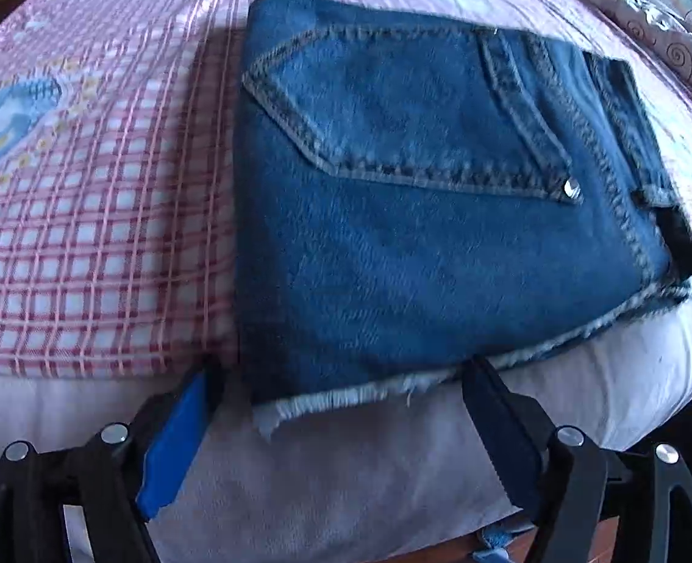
**Question:** Which has the lower depth value, the point at x=104, y=138 or the point at x=380, y=177? Format: JSON
**Answer:** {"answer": "point at x=380, y=177"}

**Question:** How far from the point at x=612, y=319 is the point at x=263, y=52, in cm? Format: JSON
**Answer:** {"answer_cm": 19.2}

**Question:** Ranking the point at x=505, y=45 and the point at x=411, y=155 by distance from the camera, which comes out farther? Format: JSON
**Answer:** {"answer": "point at x=505, y=45"}

**Question:** Estimate the camera's range to the point at x=263, y=52. Use cm. Format: JSON
**Answer:** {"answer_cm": 14.6}

**Question:** The point at x=592, y=391: less than 22 centimeters from camera? Format: JSON
**Answer:** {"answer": true}

**Question:** Less than 7 centimeters between the lens and the point at x=612, y=319? Format: JSON
**Answer:** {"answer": false}

